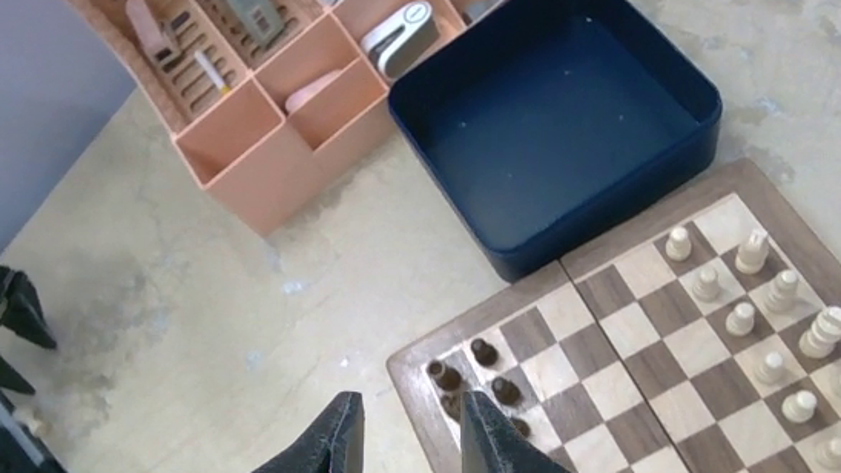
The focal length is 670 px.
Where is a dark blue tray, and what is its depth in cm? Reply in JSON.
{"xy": [556, 112], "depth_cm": 53.1}
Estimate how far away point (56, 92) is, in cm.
67.6
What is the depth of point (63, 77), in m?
0.674
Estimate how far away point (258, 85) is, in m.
0.524
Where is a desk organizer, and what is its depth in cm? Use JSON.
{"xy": [267, 155], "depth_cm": 51.9}
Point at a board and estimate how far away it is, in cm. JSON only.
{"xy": [646, 407], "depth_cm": 41.8}
